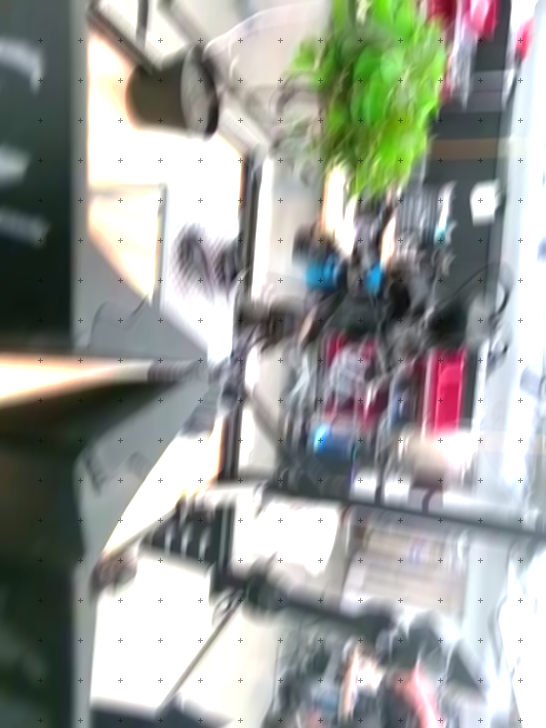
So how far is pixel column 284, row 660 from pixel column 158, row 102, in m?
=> 5.91m
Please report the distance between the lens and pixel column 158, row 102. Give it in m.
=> 0.64m
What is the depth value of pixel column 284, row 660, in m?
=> 5.41m
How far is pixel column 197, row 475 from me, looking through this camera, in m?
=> 1.05m
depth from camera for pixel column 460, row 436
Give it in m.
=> 4.72m
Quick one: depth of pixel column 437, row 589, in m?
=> 5.19m
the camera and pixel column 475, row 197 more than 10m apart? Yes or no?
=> no
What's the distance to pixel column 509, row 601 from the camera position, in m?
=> 5.02m
